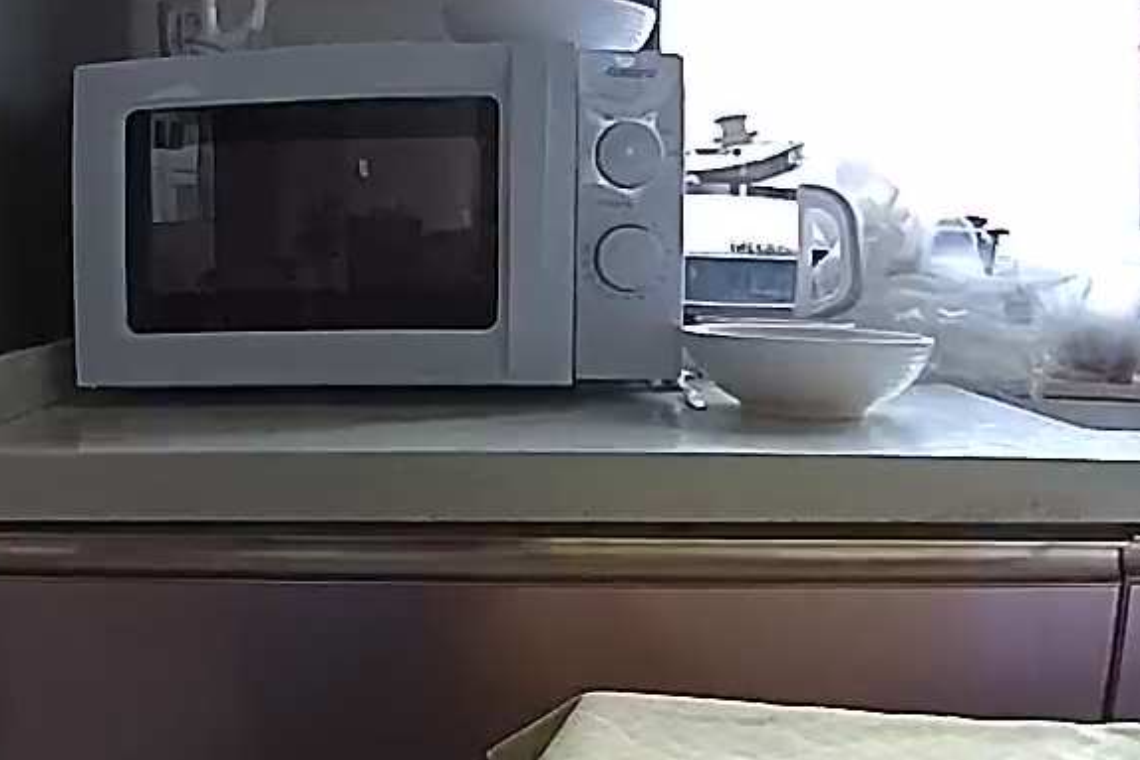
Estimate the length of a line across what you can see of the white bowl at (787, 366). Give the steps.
True size: about 16.1 cm
Opposite edges: (692, 363), (916, 377)
Size in the image = sqrt((916 - 692)^2 + (377 - 363)^2) = 224 px
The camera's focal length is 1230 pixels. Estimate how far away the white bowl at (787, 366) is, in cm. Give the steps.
Distance = focal length * true size / size in the image = 1230 * 16.1 / 224 = 88.4 cm
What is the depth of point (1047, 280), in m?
1.186
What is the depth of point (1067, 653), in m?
0.718
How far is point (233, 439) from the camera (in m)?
0.716
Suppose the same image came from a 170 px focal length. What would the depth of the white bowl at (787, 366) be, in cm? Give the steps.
Distance = focal length * true size / size in the image = 170 * 16.1 / 224 = 12.2 cm
